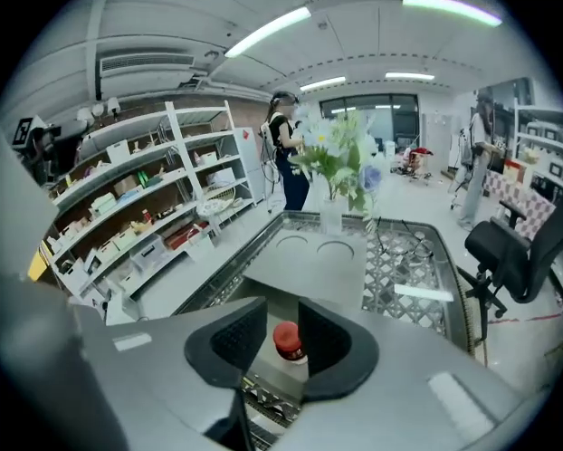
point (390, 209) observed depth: 1.7 m.
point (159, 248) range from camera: 1.4 m.
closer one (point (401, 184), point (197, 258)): Point (197, 258).
